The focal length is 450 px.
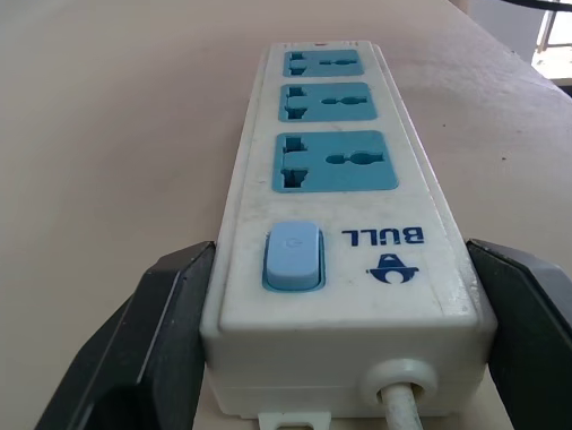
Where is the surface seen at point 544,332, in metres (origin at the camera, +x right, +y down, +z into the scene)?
(0.040, 0.018, 0.068)

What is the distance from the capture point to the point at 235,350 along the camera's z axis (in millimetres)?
84

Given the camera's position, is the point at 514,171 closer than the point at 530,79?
Yes

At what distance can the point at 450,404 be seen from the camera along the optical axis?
0.093 m

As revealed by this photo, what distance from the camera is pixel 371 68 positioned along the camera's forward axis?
0.619ft

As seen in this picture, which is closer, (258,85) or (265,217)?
(265,217)

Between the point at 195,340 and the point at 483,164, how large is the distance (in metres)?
0.150

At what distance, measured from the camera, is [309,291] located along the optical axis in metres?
0.088

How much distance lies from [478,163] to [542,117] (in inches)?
2.35

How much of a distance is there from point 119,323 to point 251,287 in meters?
0.028

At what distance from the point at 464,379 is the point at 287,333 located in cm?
3.8

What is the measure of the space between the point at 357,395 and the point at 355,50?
6.45 inches

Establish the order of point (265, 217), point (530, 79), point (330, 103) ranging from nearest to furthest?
point (265, 217) → point (330, 103) → point (530, 79)

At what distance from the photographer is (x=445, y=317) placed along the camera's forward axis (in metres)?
0.081

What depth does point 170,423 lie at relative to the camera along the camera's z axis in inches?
2.64

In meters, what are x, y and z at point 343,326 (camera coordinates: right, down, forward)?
(0.011, 0.021, 0.082)

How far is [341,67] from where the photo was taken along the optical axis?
0.628ft

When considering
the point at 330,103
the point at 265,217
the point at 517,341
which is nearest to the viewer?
the point at 517,341

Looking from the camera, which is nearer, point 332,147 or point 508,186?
point 332,147

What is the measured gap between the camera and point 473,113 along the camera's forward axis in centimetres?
22.2

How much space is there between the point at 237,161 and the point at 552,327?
0.092 meters

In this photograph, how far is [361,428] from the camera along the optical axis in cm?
9.7

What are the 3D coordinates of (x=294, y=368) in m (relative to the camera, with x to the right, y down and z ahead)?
(0.002, 0.030, 0.087)
